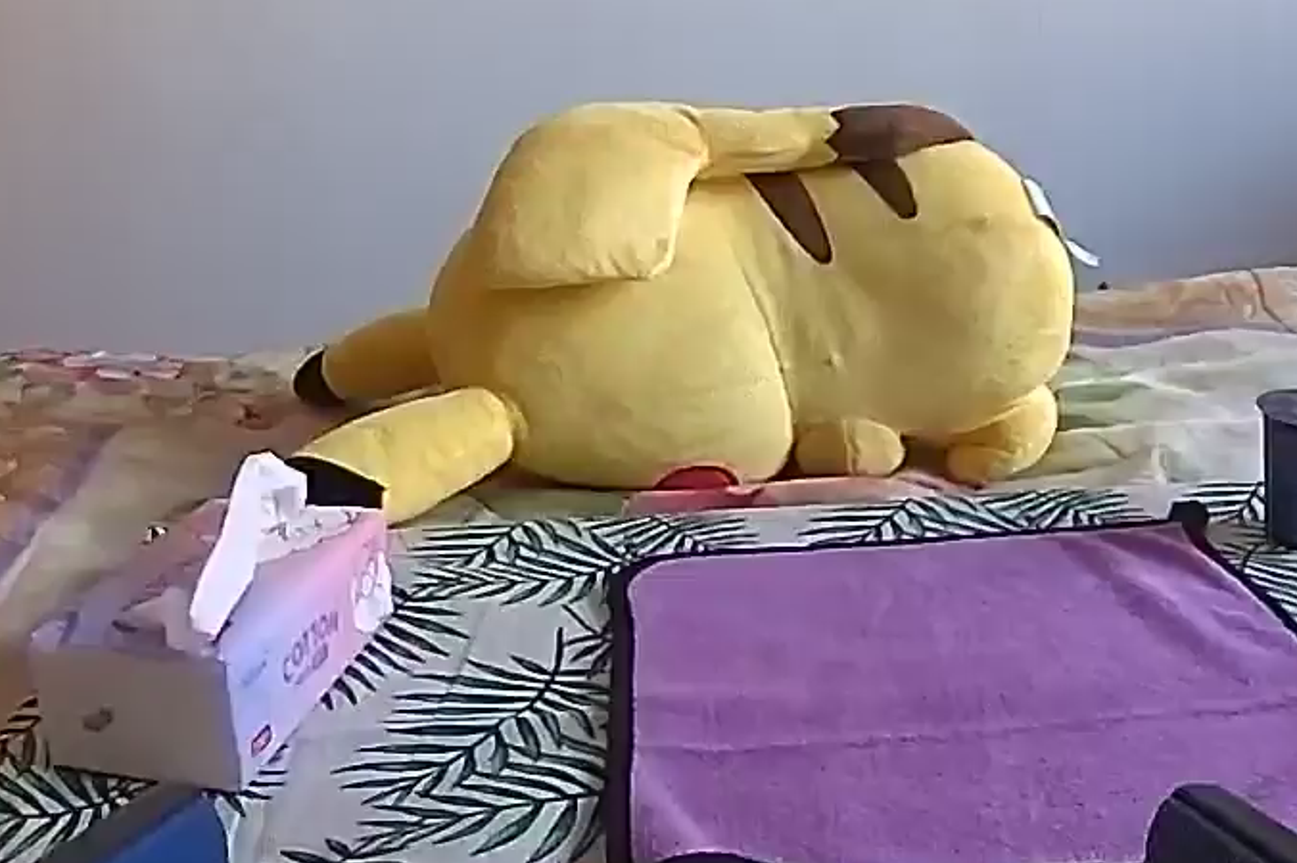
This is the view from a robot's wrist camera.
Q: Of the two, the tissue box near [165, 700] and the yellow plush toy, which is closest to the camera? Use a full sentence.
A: The tissue box near [165, 700] and the yellow plush toy differ in depth, and the closer of them is the tissue box.
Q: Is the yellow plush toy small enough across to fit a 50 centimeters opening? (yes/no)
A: Yes
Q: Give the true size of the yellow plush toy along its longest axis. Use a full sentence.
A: At its longest, the yellow plush toy measures roughly 46.0 centimeters.
